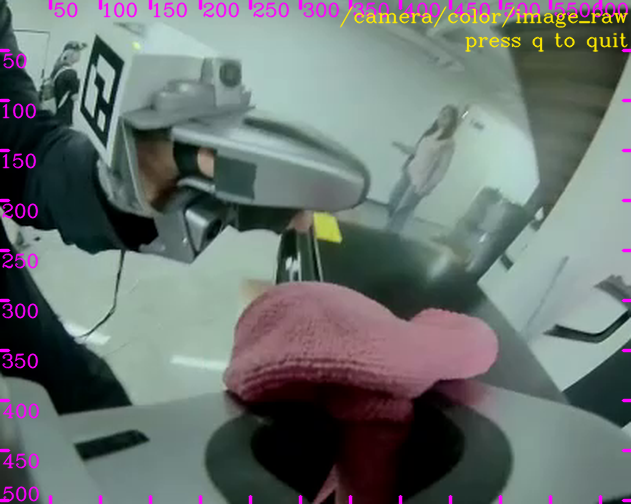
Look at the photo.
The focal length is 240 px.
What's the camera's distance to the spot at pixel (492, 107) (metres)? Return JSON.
{"value_m": 2.68}
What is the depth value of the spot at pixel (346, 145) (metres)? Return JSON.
{"value_m": 3.22}
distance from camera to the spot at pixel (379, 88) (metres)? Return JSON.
{"value_m": 2.73}
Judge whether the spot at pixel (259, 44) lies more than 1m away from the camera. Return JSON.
{"value": true}
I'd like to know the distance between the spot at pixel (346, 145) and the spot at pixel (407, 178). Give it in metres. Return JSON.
{"value_m": 1.11}
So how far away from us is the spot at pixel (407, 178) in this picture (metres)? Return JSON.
{"value_m": 3.46}
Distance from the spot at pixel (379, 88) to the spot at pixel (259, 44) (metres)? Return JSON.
{"value_m": 1.65}
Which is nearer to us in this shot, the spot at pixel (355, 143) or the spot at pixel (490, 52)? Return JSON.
{"value": "spot at pixel (490, 52)"}
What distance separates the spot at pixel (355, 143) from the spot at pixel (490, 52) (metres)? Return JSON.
{"value_m": 2.11}
